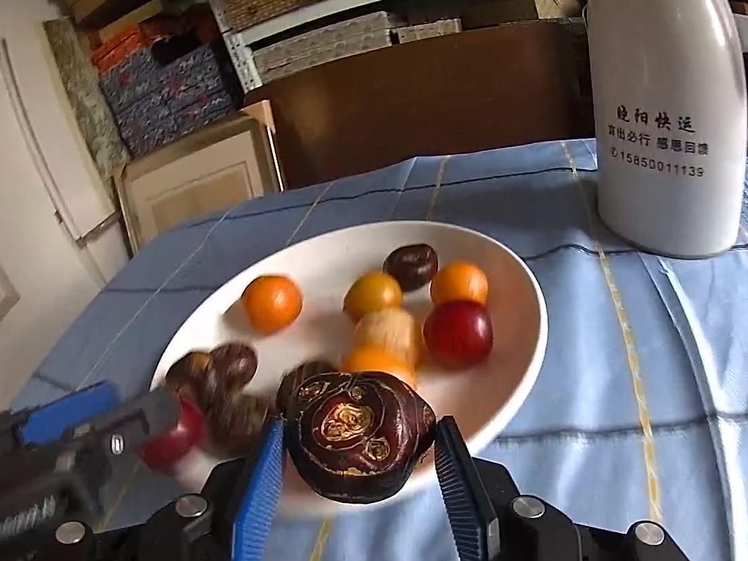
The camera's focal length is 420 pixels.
- If this photo were printed and then turned round through a full circle, which side would the white thermos jug be on, left or right?
- right
- A point further along the ray from the white thermos jug past the orange fruit at x=274, y=297 lies on which side of the orange fruit at x=274, y=297, right or left?
- left
- If someone viewed this photo upside down, would the orange fruit at x=274, y=297 look lower than the white thermos jug to them?
- no
